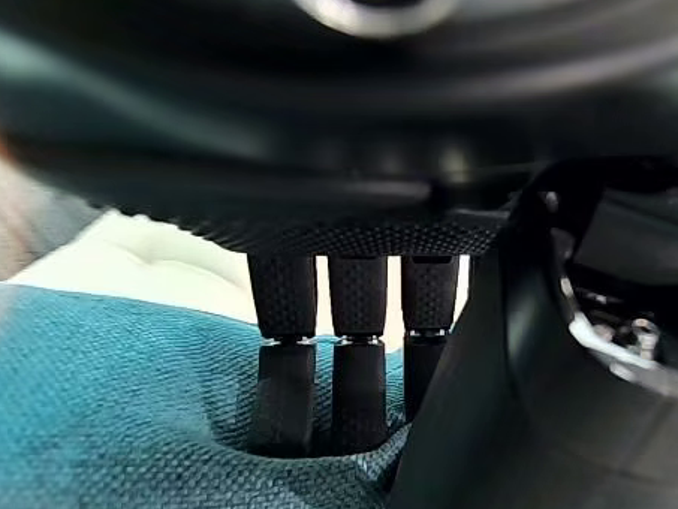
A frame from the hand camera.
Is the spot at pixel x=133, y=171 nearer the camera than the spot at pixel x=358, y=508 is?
yes
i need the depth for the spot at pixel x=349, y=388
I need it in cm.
12.2 cm
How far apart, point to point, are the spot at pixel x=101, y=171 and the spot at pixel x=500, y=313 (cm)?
5.9 cm
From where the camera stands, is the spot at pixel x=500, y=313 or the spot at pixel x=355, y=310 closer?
the spot at pixel x=500, y=313
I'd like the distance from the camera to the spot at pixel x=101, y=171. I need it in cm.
6.9 cm
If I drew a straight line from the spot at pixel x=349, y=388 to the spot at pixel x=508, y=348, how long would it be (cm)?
6.8 cm
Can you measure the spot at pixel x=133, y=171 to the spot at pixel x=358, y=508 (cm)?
7.6 cm
